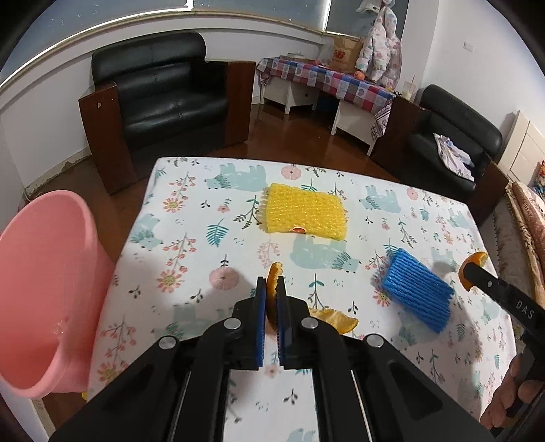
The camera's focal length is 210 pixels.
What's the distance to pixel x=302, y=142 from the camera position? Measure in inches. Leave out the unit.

55

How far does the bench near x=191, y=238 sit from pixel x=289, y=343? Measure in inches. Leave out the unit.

5

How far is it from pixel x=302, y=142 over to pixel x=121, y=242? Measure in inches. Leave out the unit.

50

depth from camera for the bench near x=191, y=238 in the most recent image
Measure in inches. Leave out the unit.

7

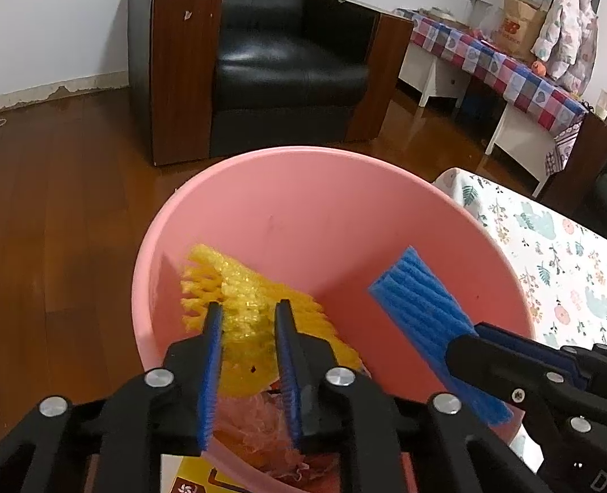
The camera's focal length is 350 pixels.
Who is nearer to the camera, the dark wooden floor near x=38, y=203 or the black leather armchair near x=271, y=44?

dark wooden floor

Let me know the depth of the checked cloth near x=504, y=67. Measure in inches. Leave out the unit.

54

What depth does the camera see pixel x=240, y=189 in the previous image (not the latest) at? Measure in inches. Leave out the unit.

9

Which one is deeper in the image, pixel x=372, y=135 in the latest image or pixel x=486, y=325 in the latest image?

pixel x=372, y=135 in the latest image

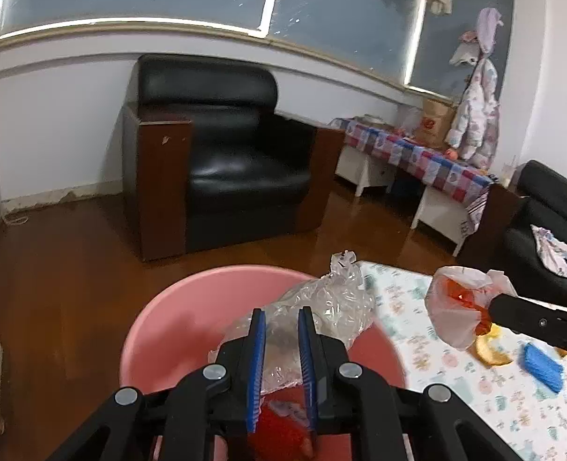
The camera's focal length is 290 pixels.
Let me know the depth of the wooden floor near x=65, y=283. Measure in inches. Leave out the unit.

33

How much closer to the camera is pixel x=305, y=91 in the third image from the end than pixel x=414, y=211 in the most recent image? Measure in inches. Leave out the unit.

18

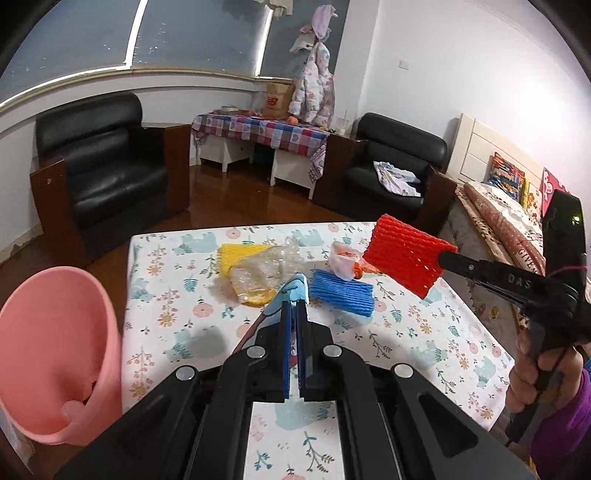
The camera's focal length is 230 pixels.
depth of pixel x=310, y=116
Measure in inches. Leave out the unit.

68

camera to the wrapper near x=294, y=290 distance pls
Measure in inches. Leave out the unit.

5

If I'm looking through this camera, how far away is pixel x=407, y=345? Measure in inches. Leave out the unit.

10

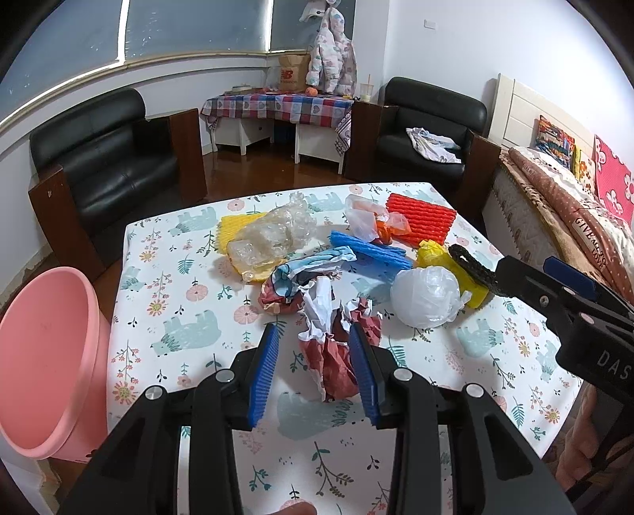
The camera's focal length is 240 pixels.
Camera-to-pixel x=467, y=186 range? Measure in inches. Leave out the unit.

45

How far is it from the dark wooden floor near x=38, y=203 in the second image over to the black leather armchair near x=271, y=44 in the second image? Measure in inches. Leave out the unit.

35

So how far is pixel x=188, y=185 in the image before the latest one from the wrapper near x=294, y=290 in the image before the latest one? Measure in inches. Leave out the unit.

52

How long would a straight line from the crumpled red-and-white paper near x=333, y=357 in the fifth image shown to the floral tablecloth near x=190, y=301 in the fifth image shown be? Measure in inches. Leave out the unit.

6

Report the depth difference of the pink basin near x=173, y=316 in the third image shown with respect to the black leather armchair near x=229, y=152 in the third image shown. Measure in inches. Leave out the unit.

-41

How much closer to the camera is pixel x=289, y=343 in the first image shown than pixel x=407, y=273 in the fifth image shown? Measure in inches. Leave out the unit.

5

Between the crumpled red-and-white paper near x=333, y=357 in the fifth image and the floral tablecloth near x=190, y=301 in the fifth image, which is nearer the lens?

crumpled red-and-white paper

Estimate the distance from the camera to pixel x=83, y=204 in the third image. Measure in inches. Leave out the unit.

52

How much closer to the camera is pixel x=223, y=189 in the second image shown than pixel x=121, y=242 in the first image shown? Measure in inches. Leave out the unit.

19

